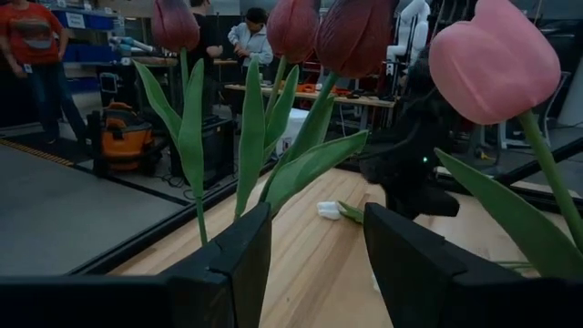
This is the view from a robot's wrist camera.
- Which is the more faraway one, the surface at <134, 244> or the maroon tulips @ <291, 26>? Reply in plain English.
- The surface at <134, 244>.
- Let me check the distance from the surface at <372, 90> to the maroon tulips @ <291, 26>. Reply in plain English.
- About 3.13 m apart.
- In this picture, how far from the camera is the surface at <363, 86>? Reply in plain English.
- I'd say 3.26 m.
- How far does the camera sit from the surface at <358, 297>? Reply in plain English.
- Close to 0.37 m.
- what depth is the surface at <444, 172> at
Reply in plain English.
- That's 0.73 m.
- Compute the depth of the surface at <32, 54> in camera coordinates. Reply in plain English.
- 2.72 m, roughly.
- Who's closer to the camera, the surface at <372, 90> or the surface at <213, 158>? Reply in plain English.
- The surface at <213, 158>.
